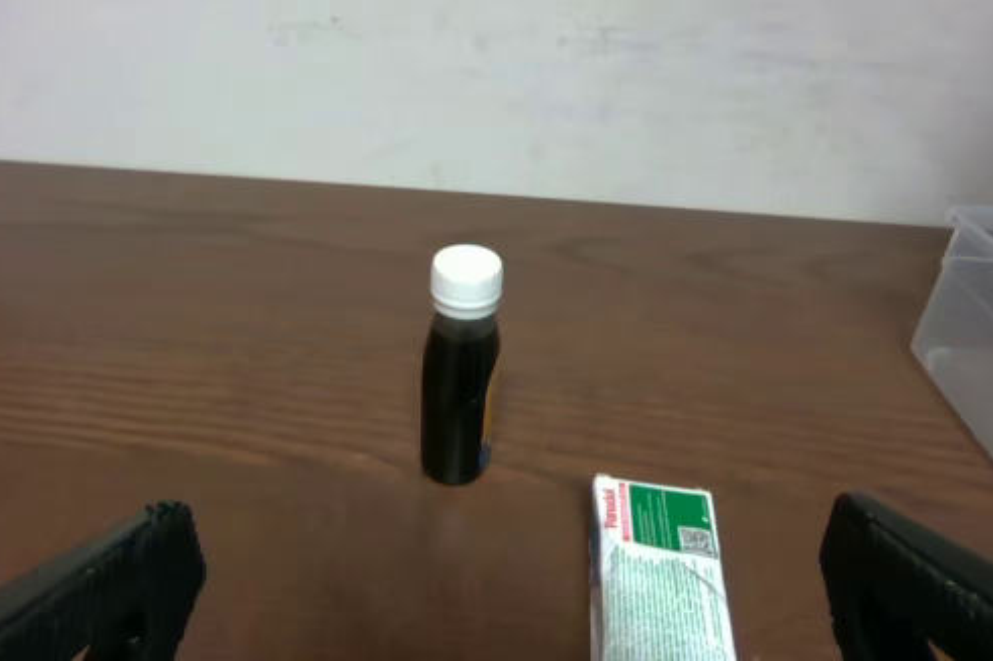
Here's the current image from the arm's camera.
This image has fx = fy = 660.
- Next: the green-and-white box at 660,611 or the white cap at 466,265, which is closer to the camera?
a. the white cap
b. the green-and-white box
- b
